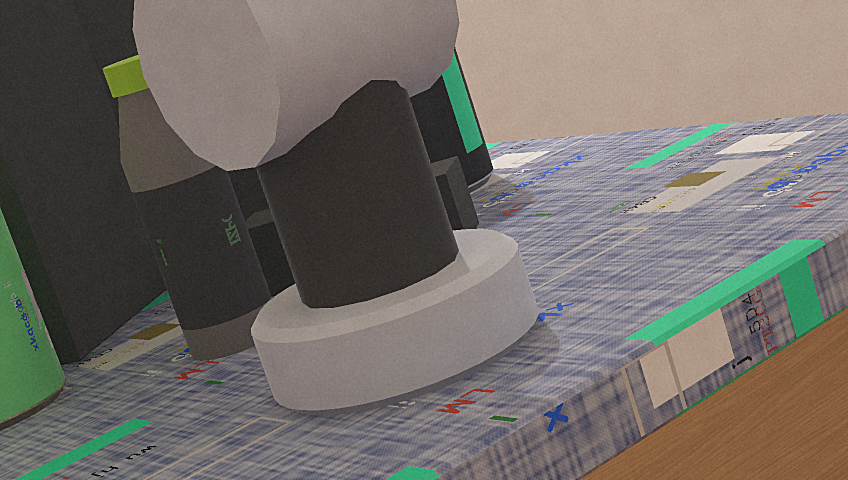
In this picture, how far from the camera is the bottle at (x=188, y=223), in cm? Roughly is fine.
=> about 74 cm
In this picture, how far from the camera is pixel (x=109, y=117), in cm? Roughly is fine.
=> about 91 cm
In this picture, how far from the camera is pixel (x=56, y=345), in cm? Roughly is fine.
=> about 83 cm
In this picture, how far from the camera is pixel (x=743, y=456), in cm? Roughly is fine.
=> about 273 cm
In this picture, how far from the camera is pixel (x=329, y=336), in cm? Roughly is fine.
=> about 60 cm
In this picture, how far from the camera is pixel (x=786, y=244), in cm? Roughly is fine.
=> about 65 cm
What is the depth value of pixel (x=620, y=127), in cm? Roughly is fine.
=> about 348 cm
